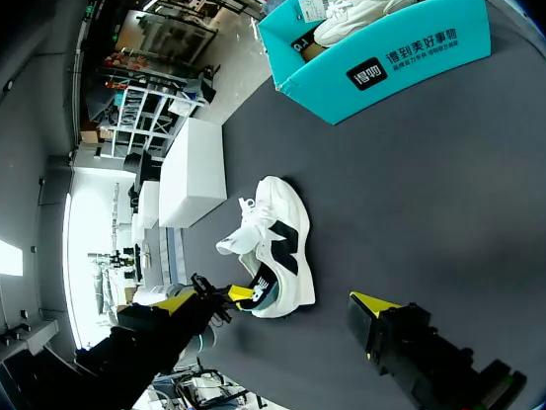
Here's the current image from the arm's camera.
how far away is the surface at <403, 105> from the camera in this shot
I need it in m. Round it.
0.28 m
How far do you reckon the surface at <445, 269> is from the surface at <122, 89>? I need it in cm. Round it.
380 cm
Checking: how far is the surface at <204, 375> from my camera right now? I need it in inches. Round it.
65 in
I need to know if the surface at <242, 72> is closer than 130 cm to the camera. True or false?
false
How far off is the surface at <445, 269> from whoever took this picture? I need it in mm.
213 mm
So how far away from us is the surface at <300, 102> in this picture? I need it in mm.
313 mm
